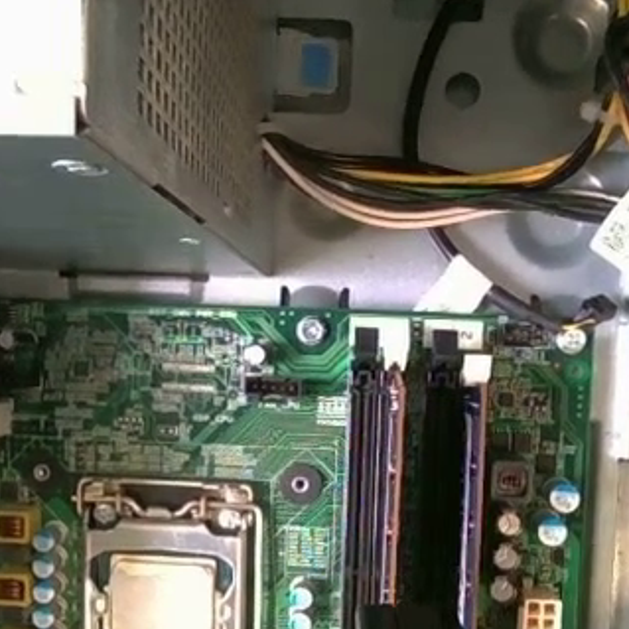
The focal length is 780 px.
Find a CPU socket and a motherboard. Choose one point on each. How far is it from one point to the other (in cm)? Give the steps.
CPU socket: pixel (172, 545), depth ≈ 21.8 cm
Motherboard: pixel (28, 519), depth ≈ 21.9 cm
Gap across the image ≈ 4.1 cm
Depth gap = 21.9 − 21.8 = 0.1 cm
Total distance = √(gap across the image² + depth gap²) = √(4.1² + 0.1²) = 4.1 cm
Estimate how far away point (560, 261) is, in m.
0.225
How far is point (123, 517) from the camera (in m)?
0.221
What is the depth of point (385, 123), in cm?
22.3
